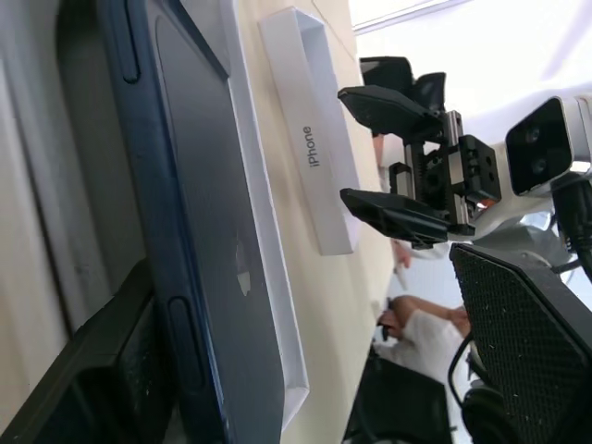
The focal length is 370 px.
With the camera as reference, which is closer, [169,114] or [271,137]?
[169,114]

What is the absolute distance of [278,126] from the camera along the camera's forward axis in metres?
0.275

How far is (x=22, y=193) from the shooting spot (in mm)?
82

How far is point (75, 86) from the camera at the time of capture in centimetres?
8.8

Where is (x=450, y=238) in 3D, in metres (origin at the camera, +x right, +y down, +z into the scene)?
(0.089, 0.008, 0.211)

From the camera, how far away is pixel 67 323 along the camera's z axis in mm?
87

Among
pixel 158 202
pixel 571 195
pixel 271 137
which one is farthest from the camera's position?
pixel 271 137

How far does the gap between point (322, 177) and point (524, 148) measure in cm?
14.6

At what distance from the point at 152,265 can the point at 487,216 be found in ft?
0.660

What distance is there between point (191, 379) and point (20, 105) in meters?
0.073

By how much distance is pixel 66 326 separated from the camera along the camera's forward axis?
8.7 centimetres

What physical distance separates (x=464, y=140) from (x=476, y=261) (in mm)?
145

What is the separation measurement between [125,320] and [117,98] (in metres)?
0.040

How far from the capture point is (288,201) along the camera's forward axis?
0.879 ft

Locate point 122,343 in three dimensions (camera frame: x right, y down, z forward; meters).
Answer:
(-0.029, 0.020, 0.060)

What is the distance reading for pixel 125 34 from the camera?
0.065m

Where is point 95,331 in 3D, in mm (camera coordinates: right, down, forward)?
(-35, 19, 64)

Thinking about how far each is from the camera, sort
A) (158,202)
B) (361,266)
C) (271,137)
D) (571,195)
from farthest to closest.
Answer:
(361,266) > (271,137) > (571,195) > (158,202)

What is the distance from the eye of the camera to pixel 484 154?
0.210 metres

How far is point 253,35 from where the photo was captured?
0.847 feet

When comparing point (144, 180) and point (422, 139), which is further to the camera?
point (422, 139)
